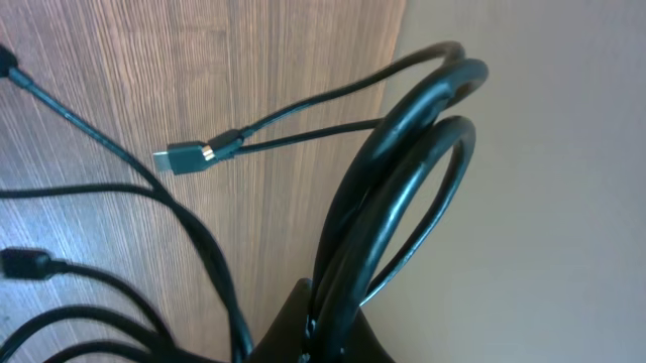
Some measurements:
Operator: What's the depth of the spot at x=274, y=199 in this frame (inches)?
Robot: 18.1 in
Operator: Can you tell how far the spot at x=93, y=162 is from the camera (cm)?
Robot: 26.6 cm
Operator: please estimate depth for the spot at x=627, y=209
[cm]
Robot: 35.8 cm
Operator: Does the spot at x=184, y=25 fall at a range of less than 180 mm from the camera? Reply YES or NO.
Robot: NO
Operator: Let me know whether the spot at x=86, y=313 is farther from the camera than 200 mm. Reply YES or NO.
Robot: YES
